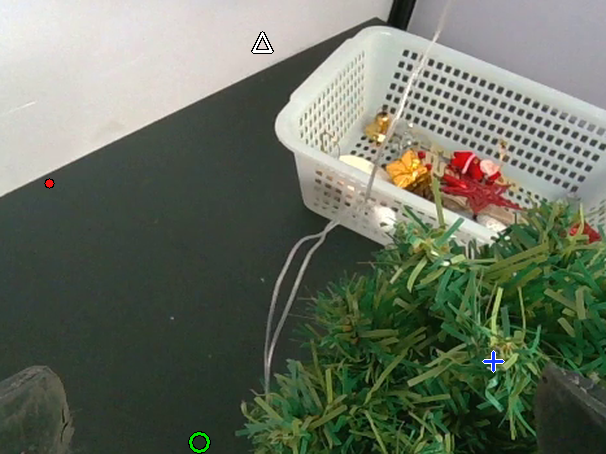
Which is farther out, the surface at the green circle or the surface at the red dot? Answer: The surface at the red dot
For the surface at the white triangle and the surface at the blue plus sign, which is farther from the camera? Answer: The surface at the white triangle
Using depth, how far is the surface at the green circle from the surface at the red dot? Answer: 290 mm
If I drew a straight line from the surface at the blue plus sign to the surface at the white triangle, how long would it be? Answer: 592 mm
